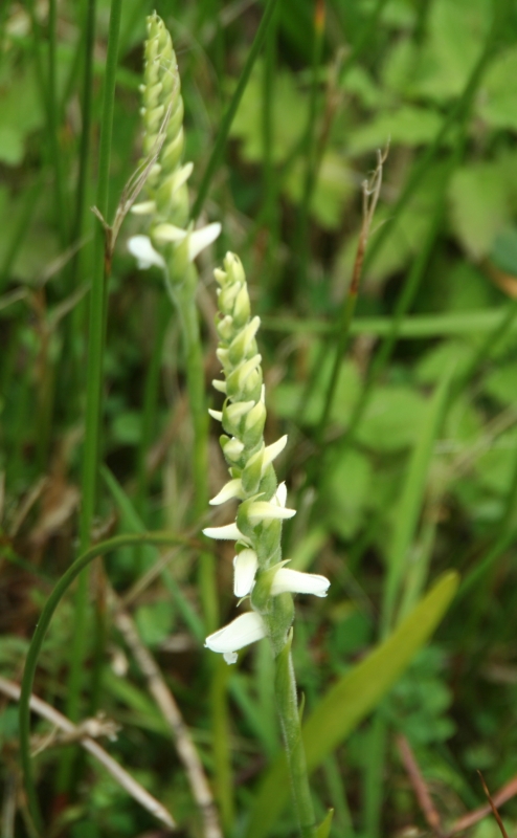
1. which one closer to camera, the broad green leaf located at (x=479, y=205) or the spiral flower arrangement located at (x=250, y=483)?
spiral flower arrangement
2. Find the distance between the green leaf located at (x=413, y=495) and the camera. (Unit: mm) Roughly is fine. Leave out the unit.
340
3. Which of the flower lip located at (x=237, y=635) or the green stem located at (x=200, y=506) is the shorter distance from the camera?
flower lip
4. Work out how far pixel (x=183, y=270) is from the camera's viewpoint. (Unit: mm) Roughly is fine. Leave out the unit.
282
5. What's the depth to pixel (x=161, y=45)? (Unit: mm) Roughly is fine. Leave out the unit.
246
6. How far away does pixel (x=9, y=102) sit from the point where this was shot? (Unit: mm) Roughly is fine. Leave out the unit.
390
